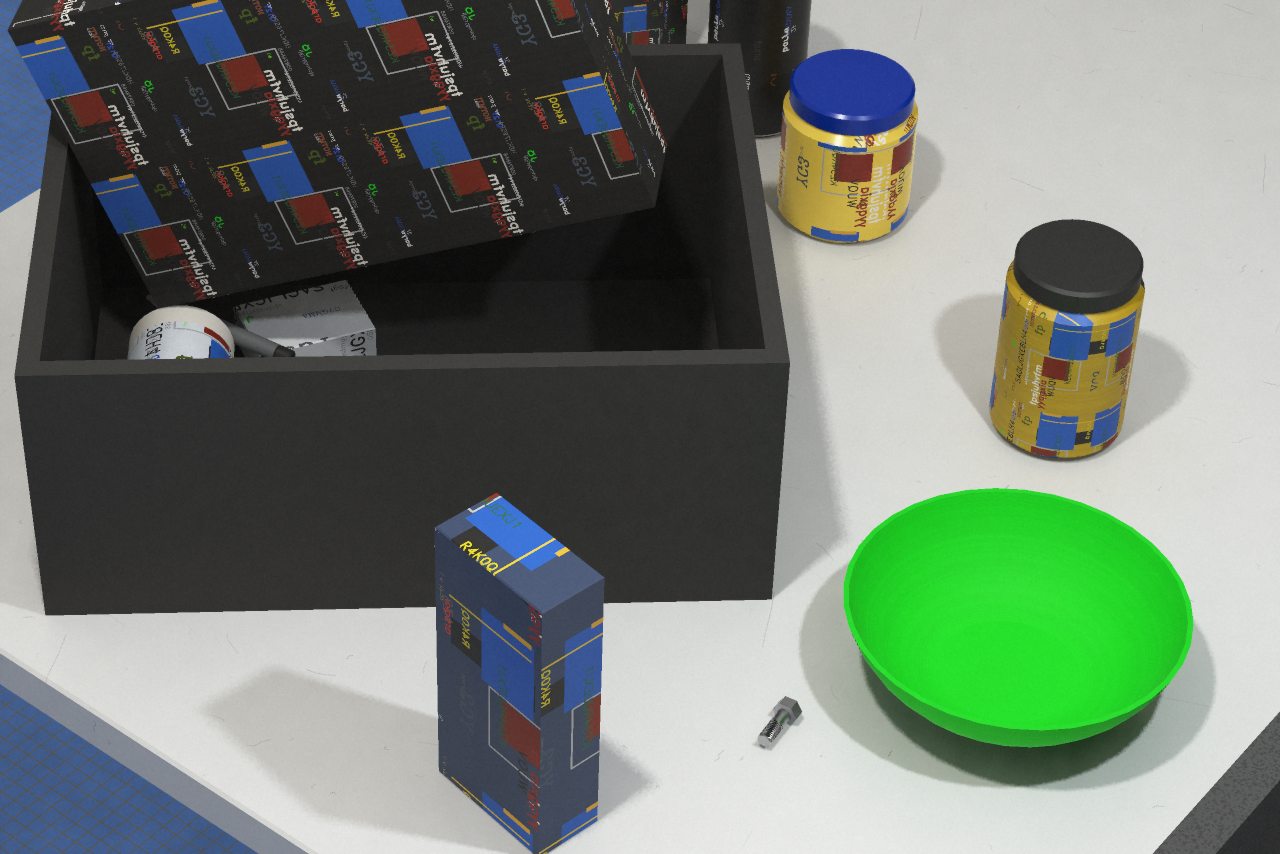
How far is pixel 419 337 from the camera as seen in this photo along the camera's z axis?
1.911 meters

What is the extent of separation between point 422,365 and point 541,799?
0.769 ft

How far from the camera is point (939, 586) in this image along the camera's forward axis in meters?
1.738

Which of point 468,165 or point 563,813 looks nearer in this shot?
point 563,813

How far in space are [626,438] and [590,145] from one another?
16.8 centimetres

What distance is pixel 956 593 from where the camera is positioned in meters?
1.740

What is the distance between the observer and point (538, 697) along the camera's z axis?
1.523m

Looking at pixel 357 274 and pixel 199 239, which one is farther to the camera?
pixel 357 274

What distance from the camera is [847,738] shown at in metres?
1.668

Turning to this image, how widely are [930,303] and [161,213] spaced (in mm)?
486

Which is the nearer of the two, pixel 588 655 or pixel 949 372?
pixel 588 655

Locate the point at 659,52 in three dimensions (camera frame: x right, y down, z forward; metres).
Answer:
(0.012, -0.221, 1.856)

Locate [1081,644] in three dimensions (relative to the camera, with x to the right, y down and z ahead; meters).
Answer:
(0.242, 0.119, 1.720)

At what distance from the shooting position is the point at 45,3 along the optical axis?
172.0cm

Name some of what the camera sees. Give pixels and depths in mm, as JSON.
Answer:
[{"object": "box", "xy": [518, 672], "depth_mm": 1528}, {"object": "bowl", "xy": [1017, 615], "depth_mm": 1737}]

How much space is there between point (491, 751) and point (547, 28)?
15.15 inches

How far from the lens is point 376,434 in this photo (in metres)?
1.652

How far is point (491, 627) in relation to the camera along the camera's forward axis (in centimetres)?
152.9
